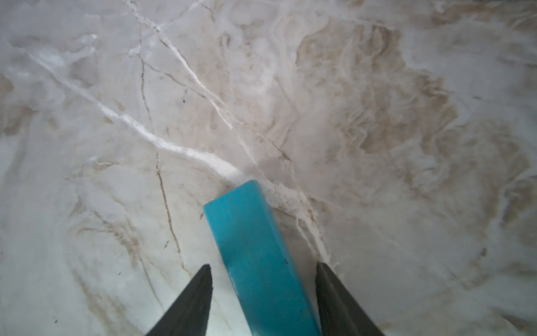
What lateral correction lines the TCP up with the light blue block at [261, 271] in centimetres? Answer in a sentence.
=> Compared with the fingertips, the light blue block at [261, 271] sits off to the side by 0.2 cm to the left.
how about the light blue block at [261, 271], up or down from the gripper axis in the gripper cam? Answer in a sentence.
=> In the wrist camera image, pointing straight at the light blue block at [261, 271] requires the gripper to move up.
